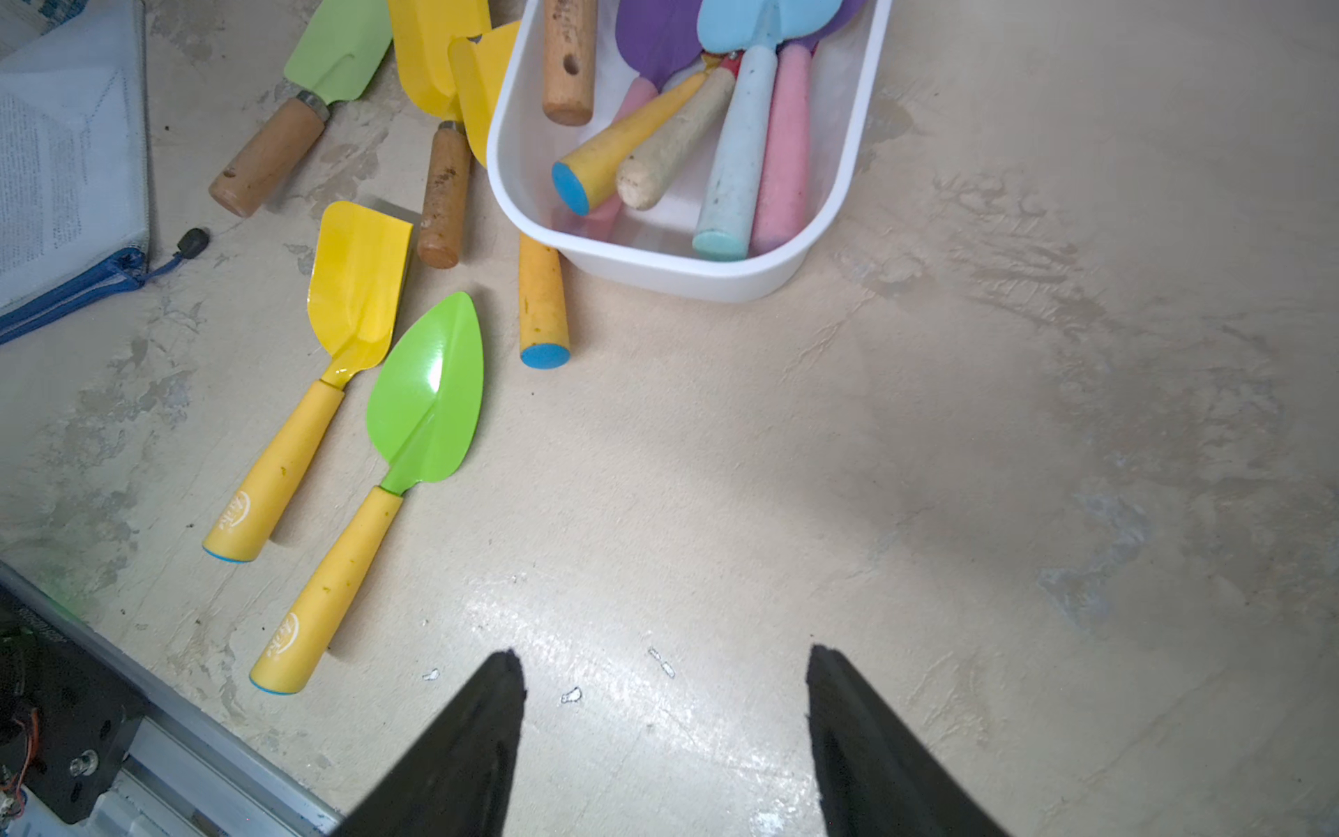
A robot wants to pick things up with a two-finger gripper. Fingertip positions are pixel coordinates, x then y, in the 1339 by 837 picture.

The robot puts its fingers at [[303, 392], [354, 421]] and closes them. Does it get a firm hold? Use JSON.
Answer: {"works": true}

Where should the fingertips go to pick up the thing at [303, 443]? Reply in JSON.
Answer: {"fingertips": [[294, 402], [352, 430]]}

